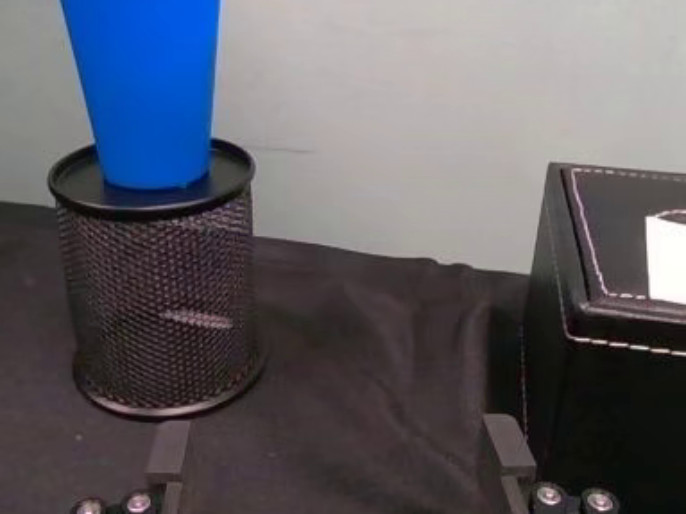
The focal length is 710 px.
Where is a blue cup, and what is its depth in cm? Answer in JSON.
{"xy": [140, 20], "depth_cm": 24.0}
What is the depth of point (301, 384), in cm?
31.2
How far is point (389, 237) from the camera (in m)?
0.76
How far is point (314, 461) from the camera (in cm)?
27.0
